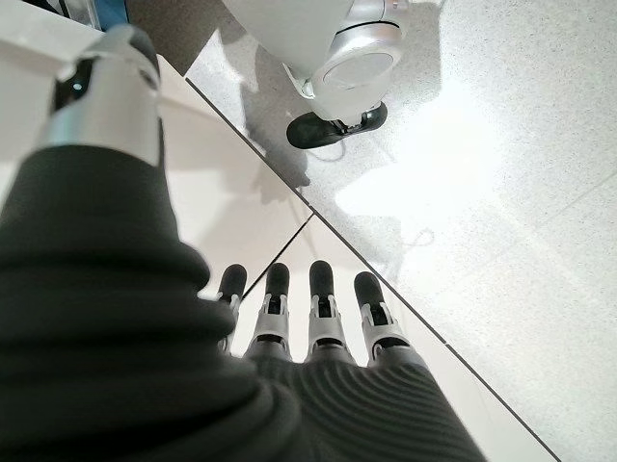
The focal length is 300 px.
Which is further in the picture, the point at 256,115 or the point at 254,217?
the point at 256,115

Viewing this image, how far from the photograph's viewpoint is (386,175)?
1.818 feet

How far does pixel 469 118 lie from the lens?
19.79 inches

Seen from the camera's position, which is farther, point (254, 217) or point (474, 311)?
point (474, 311)

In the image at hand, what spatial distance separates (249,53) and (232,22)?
59 mm

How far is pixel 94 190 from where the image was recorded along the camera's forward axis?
0.179ft

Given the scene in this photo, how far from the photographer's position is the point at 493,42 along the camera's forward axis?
1.552 ft

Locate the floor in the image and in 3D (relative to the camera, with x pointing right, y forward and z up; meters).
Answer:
[501,192], at (0.357, 0.516, 0.035)

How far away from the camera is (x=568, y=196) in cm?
49.7

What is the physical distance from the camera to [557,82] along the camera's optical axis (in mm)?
467

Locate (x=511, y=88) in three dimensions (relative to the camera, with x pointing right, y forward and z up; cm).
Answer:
(34.6, 48.1, 19.6)

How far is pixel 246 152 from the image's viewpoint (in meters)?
0.494

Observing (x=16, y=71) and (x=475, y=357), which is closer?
(x=16, y=71)

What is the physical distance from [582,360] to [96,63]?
80.1cm

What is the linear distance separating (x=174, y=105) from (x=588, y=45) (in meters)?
0.603

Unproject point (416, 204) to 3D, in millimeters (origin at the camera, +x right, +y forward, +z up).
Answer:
(234, 553, 17)

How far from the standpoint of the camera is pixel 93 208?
5.3cm

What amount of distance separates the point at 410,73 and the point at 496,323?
1.563 feet
